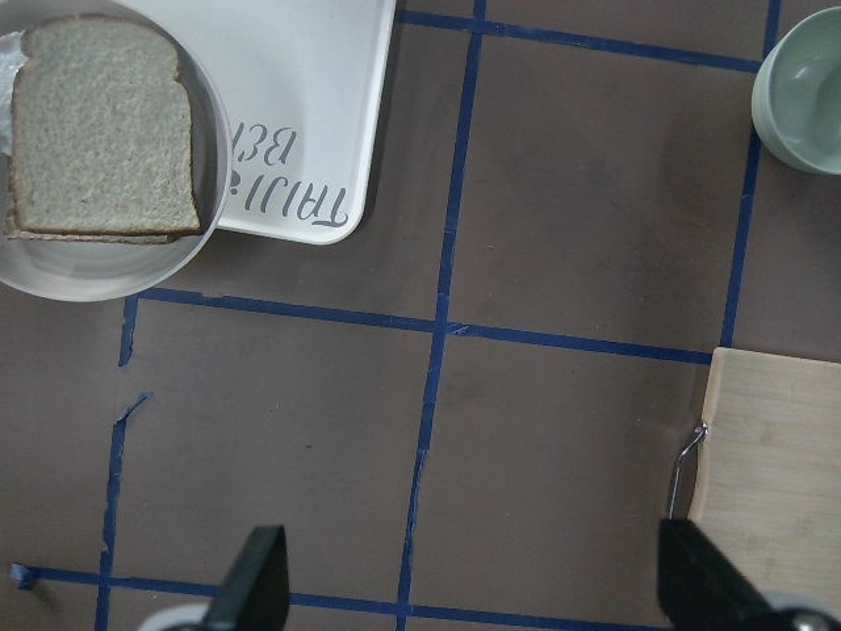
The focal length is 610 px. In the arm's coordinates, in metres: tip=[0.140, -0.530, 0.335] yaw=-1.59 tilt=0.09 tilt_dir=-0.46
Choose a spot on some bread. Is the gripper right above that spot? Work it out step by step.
Bread: pixel (100, 163)
Spot straight below the gripper: (424, 381)
Offset right in the image ~ -0.198 m
Offset up in the image ~ 0.150 m
Image right, in the arm's axes = (cos(yaw), sin(yaw)) = (cos(-1.59), sin(-1.59)) = (-0.019, -1.000)
Image up, in the arm's axes = (-sin(yaw), cos(yaw)) = (1.000, -0.019)
Move = offset right * image right + offset up * image up = -0.198 * (-0.019, -1.000) + 0.150 * (1.000, -0.019) = (0.154, 0.195) m
Target = tip + move = (0.140, -0.530) + (0.154, 0.195) = (0.294, -0.335) m
Distance to move = sqrt(0.154**2 + 0.195**2) = 0.248 m
Lined up (within 0.02 m)? 0.248 >= 0.02, so no
